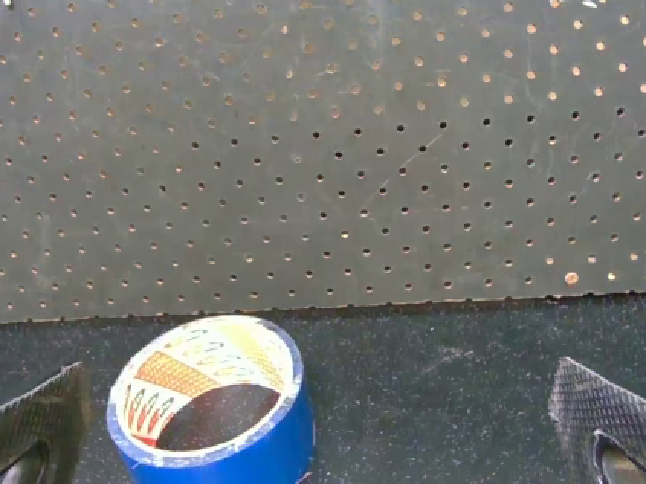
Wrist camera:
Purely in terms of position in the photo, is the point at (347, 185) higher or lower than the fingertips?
higher

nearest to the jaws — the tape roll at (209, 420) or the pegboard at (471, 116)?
tape roll

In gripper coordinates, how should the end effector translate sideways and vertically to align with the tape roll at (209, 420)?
6.3 cm left, 15.5 cm down

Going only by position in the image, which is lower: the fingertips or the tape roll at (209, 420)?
the tape roll at (209, 420)

